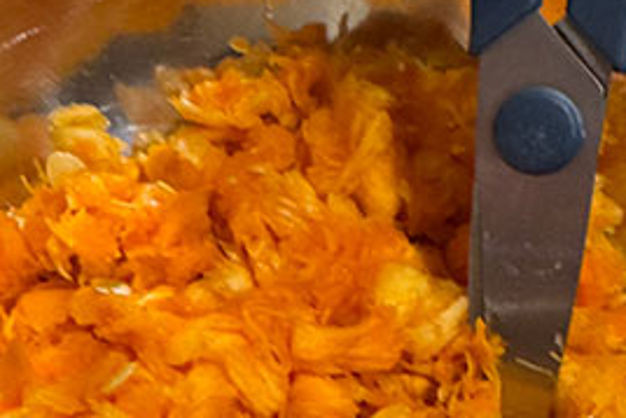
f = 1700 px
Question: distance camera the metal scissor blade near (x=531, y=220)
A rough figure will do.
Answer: Roughly 32cm.

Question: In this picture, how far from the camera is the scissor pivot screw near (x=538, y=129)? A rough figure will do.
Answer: 30cm, roughly.

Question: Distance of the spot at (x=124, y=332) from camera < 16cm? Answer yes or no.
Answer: No.

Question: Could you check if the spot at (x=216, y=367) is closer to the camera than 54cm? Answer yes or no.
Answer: Yes.

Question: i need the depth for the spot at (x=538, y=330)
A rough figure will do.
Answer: The camera is 33cm from the spot at (x=538, y=330).

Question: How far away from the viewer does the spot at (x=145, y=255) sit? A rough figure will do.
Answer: Maybe 36cm.

